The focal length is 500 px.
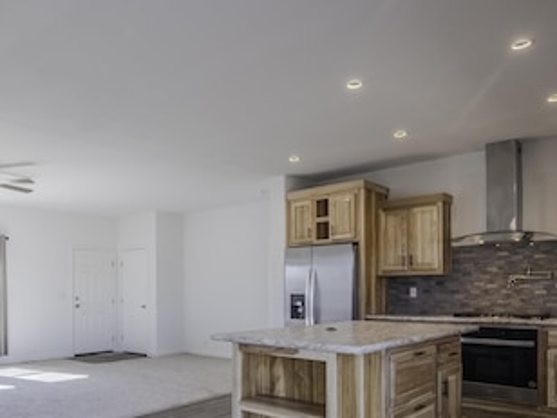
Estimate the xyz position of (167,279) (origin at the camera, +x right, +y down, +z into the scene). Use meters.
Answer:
(-2.11, 1.33, 9.16)

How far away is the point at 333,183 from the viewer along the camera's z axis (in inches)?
262

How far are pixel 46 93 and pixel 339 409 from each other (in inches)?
119

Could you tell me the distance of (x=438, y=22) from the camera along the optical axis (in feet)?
10.7

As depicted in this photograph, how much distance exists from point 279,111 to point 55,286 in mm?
5985

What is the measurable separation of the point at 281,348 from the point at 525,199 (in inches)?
156

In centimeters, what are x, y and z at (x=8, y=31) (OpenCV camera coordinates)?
(-157, -102, 284)

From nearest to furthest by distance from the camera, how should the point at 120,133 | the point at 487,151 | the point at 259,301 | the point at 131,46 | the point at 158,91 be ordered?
1. the point at 131,46
2. the point at 158,91
3. the point at 120,133
4. the point at 487,151
5. the point at 259,301

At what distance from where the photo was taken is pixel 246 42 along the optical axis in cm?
326

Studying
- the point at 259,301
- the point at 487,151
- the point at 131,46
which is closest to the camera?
the point at 131,46

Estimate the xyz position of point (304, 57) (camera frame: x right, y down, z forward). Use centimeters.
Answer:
(12, -94, 353)

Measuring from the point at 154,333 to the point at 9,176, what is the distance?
13.3 feet

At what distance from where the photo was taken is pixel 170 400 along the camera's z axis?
516 centimetres

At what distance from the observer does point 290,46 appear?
11.0ft

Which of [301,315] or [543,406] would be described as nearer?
[543,406]

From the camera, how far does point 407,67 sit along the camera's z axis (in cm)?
383

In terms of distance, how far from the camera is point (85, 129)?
4549mm

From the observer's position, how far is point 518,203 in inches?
230

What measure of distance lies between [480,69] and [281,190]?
3310 mm

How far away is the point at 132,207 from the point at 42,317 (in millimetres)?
2545

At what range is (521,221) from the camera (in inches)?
232

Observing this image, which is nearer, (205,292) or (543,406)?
(543,406)

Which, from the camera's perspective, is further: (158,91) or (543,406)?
(543,406)
